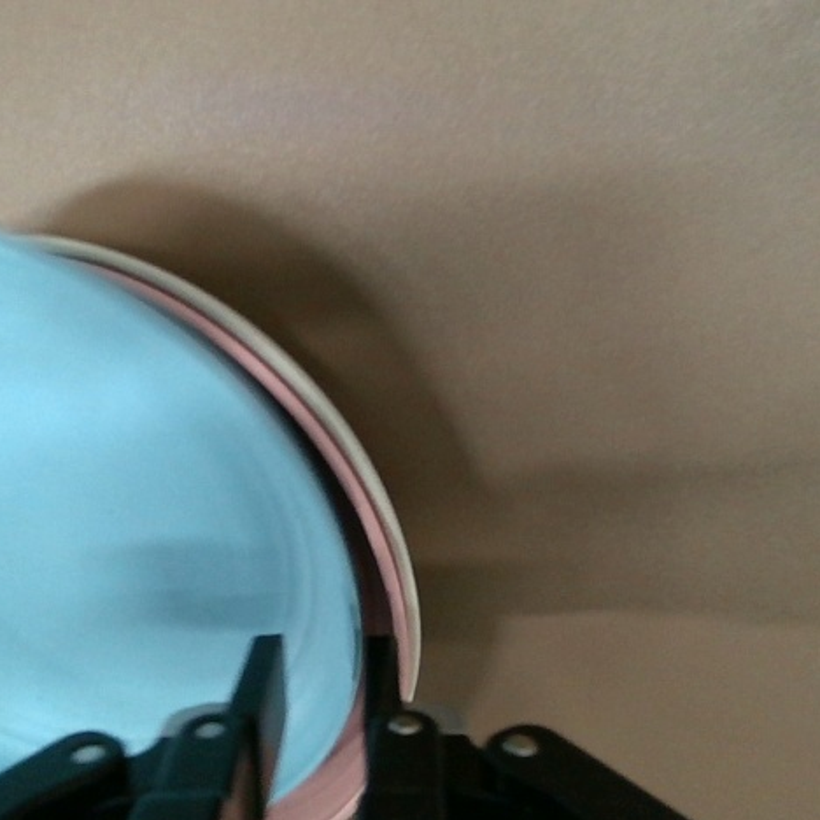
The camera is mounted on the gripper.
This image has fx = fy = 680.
1. Should the jaws be shifted right to match up with the blue plate at (49, 508)?
no
2. How far does the TCP still need to travel forward to reach the level of the blue plate at (49, 508)? Roughly is fine.
3cm
3. My fingers need to get to the pink plate at (330, 799). Left or right, up or down, forward or back, by how much each? Roughly is fine.
right by 0cm / down by 4cm / forward by 1cm
4. in gripper-cam coordinates, is the blue plate at (49, 508) an up move or a down move?
up
5. What's the left-right and up-down distance between where the gripper is pointing and the cream-beige plate at (339, 428)? Roughly is fine.
right by 0cm / up by 6cm
6. What depth would a depth sensor at the camera report for the cream-beige plate at (339, 428)? Roughly is fine.
15cm
